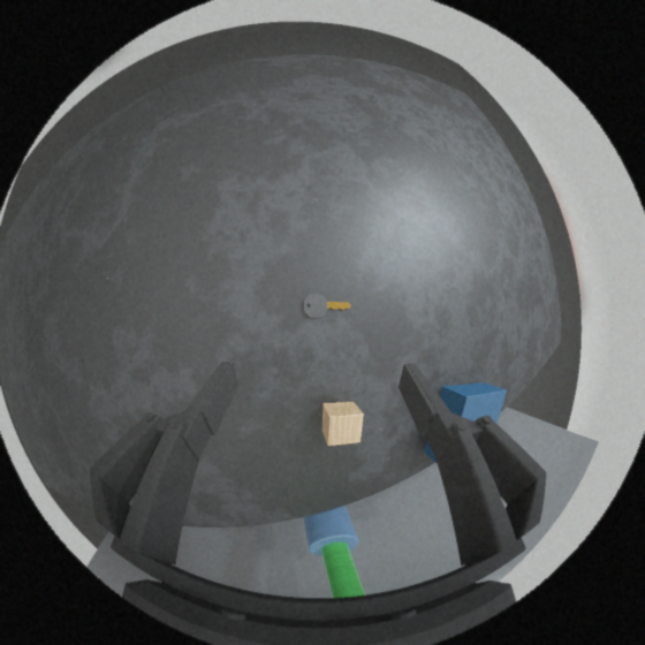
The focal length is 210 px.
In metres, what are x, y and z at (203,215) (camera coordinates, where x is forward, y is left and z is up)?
(0.195, 0.137, 0.123)

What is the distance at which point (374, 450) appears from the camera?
0.239 m

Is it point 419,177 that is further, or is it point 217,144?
point 419,177

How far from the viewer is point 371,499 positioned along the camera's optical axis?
50.8 centimetres

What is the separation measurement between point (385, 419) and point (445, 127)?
568 millimetres

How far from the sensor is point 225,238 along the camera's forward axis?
0.661ft

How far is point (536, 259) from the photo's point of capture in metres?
0.308

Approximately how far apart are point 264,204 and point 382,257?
0.492ft

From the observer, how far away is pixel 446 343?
25.2 centimetres

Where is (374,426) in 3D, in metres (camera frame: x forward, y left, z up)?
(0.238, -0.066, -0.131)

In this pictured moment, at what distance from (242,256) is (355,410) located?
201 millimetres

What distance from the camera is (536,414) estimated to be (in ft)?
4.123

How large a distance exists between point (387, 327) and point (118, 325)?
338 millimetres

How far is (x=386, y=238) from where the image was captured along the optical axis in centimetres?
23.3

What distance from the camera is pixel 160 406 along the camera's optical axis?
191 mm

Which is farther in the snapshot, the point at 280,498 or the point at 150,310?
the point at 280,498

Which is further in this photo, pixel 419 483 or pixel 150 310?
pixel 419 483
